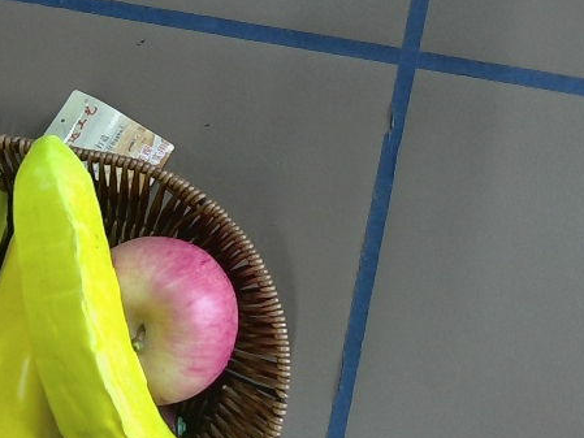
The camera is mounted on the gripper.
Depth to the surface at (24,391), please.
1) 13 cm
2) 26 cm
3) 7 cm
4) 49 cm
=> 2
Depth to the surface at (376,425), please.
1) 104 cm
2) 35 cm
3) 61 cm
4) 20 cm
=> 2
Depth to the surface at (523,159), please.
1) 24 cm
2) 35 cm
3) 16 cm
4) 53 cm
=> 2
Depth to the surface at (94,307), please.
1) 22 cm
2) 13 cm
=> 1
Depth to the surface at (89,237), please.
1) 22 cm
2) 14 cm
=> 1
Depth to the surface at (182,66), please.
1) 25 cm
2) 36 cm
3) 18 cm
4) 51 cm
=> 2
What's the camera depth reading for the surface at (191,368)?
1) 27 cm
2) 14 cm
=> 1
